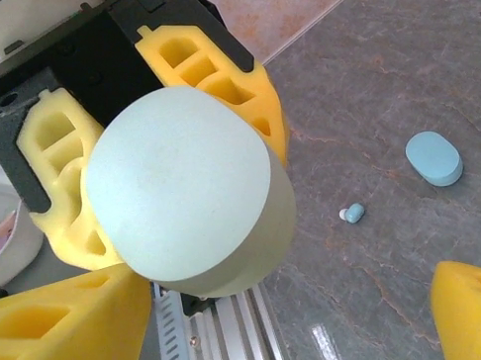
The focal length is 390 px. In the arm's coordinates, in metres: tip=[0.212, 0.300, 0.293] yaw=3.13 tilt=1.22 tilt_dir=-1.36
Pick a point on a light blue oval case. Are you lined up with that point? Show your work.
Light blue oval case: at (430, 152)
Spot straight below the gripper: (291, 280)
Error right in the picture ≈ 0.011 m
Error up in the picture ≈ 0.200 m
Picture right, in the arm's axes = (cos(yaw), sin(yaw)) = (cos(3.13), sin(3.13)) = (-1.000, 0.012)
Picture up, in the arm's axes = (-sin(yaw), cos(yaw)) = (-0.012, -1.000)
Move = error right × picture right + error up × picture up = 0.011 × (-1.000, 0.012) + 0.200 × (-0.012, -1.000) = (-0.013, -0.200) m
New position = tip + move = (0.212, 0.300) + (-0.013, -0.200) = (0.199, 0.100) m
Length of the move = √((-0.013)² + (-0.200)²) = 0.200 m
Lined up (within 0.02 m)? 0.200 ≥ 0.02, so no
